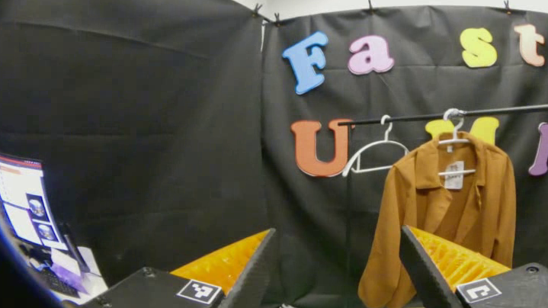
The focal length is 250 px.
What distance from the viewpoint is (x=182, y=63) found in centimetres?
85.3

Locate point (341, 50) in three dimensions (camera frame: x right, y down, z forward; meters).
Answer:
(0.303, -0.565, 1.042)

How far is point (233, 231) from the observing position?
3.382 feet

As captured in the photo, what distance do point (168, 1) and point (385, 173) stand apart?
1238mm

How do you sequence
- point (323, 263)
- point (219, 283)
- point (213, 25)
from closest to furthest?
point (219, 283)
point (213, 25)
point (323, 263)

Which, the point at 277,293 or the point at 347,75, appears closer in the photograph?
the point at 347,75

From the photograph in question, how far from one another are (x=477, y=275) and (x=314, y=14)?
140.2 centimetres

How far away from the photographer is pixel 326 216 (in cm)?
114.9

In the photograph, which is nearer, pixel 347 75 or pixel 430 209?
pixel 430 209

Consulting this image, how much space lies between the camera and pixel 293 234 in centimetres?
124.6

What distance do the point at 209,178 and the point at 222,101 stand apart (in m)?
0.37

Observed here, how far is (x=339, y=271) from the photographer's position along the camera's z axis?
1185 mm

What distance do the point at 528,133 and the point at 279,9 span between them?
2013 millimetres

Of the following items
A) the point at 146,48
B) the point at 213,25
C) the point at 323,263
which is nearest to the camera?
the point at 146,48

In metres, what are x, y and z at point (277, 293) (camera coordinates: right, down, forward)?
(-0.053, 0.971, 1.285)

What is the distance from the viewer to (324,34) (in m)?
1.07

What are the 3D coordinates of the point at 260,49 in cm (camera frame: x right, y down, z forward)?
(-9.9, -60.6, 117.5)

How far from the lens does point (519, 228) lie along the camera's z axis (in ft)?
2.06

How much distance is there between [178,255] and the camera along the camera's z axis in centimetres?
82.8

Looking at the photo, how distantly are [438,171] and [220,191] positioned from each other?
813 mm

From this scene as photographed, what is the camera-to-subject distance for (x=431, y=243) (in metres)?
0.11

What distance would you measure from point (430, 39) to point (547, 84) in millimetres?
640
